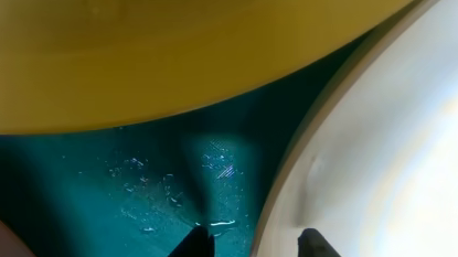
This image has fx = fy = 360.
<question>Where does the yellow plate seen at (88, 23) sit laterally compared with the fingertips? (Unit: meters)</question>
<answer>0.033 m to the left.</answer>
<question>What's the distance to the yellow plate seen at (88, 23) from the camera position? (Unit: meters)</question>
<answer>~0.072 m.</answer>
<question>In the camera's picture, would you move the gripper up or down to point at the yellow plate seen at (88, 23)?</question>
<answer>Up.</answer>
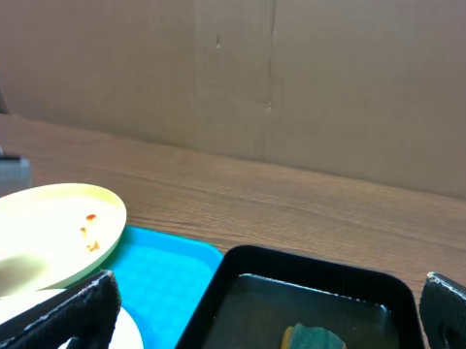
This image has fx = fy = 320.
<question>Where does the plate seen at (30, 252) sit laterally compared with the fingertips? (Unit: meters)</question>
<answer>0.271 m to the left.</answer>
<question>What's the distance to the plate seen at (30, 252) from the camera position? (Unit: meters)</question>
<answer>~0.354 m.</answer>
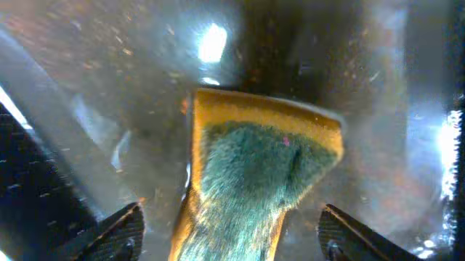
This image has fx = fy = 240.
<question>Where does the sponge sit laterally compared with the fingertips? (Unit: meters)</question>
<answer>0.019 m to the right.</answer>
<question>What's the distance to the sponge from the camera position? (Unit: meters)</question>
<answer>~0.093 m.</answer>
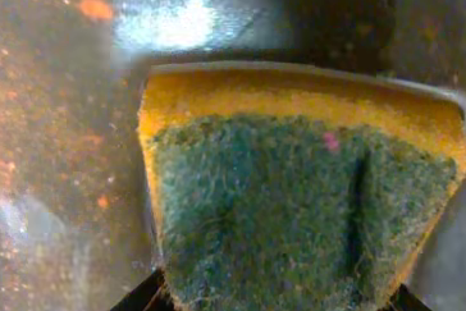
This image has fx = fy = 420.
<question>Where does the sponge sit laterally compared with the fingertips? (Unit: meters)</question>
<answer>0.006 m to the right.</answer>
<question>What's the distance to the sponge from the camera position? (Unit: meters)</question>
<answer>~0.067 m.</answer>
